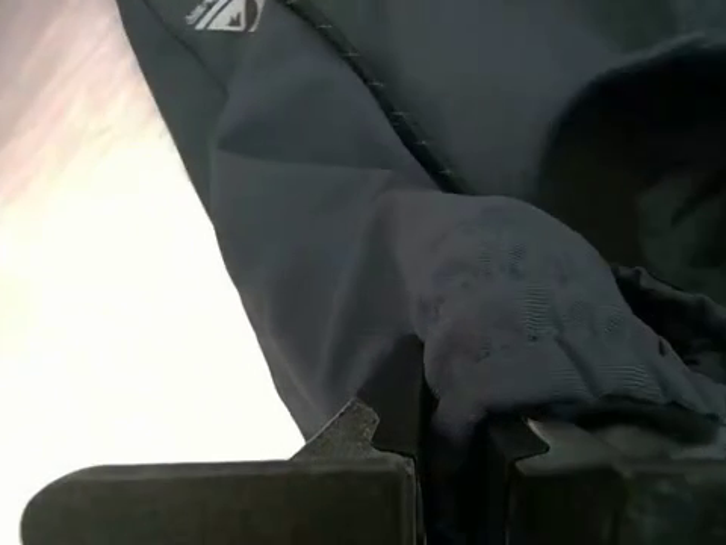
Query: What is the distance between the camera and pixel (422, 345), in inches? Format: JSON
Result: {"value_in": 3.9}
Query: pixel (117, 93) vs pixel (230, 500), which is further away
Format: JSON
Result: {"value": "pixel (117, 93)"}
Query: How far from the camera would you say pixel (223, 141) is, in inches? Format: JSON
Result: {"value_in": 8.5}
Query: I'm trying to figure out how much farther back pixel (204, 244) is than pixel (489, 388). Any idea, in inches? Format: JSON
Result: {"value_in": 5.7}
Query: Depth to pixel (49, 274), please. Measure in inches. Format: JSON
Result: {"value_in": 8.9}
